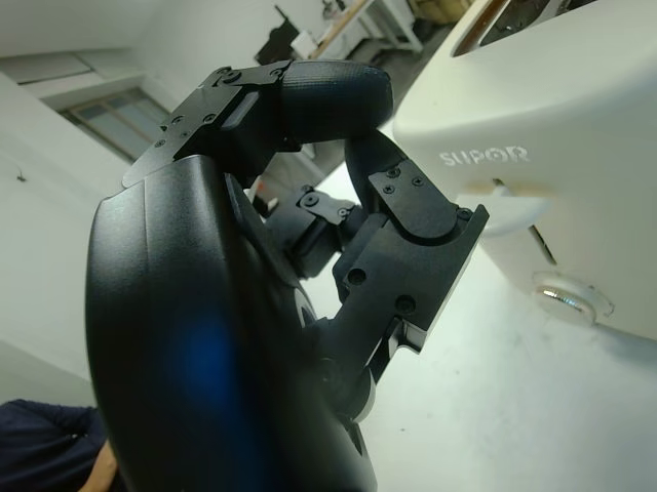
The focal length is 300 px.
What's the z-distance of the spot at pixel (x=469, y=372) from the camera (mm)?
218mm
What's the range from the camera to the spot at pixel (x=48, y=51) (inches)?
90in
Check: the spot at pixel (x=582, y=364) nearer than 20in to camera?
yep
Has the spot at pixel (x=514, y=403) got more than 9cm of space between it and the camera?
yep
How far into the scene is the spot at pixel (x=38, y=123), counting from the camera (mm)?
1797mm
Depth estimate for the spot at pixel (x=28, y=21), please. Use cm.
193cm
